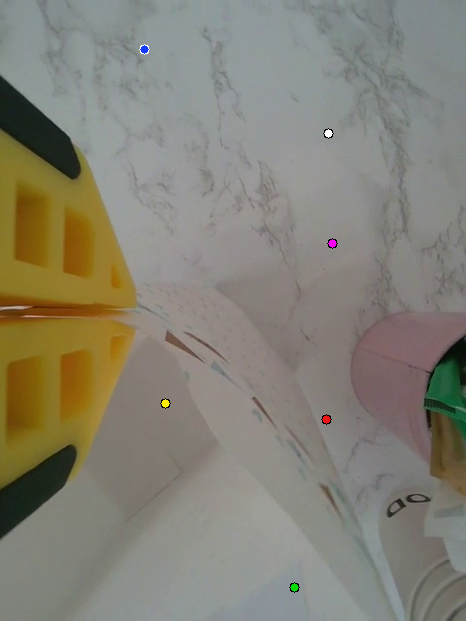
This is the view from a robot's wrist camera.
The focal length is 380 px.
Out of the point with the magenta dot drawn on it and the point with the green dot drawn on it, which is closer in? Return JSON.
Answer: {"answer": "point with the green dot drawn on it"}
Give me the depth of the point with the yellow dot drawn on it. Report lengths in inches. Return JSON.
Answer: {"answer_in": 9.0}
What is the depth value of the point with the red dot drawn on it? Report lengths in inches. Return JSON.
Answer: {"answer_in": 13.5}
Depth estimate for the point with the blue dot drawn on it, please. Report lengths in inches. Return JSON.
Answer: {"answer_in": 14.2}
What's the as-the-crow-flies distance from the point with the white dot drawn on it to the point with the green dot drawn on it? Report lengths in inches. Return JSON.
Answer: {"answer_in": 13.8}
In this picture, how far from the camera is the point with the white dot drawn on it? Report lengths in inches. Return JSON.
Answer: {"answer_in": 13.6}
